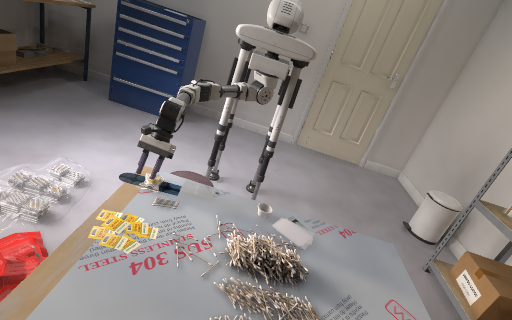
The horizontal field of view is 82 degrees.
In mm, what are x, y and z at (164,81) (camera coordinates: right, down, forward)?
(-874, -750, 2818)

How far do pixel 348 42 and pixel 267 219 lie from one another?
2542 mm

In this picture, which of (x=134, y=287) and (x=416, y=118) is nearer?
(x=134, y=287)

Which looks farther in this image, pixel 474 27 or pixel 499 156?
pixel 474 27

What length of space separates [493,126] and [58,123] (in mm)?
3419

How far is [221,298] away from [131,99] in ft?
8.76

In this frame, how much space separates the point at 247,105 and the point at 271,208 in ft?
7.90

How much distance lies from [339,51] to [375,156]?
4.150ft

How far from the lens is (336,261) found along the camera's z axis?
3.095 feet

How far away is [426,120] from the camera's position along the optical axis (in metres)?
3.21

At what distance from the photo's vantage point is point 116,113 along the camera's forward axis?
273.0 cm

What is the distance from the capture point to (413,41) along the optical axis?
2.91 meters

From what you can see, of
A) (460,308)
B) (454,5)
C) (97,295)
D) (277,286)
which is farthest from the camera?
(454,5)

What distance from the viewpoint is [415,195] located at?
305.6 centimetres

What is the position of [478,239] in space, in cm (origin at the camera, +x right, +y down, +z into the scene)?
(163.9, 58.5, 217.2)

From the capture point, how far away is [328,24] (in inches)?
114.56

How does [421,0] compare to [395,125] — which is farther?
[395,125]

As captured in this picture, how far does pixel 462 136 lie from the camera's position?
267.4cm

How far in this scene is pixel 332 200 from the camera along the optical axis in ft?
8.23

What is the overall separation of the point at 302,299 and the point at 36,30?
3.69 meters

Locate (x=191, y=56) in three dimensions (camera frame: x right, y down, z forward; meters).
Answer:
(-0.626, -1.005, 2.863)

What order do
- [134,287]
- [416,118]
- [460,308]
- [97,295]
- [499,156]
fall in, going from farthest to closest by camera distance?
1. [416,118]
2. [499,156]
3. [460,308]
4. [134,287]
5. [97,295]

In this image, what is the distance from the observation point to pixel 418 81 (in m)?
3.05
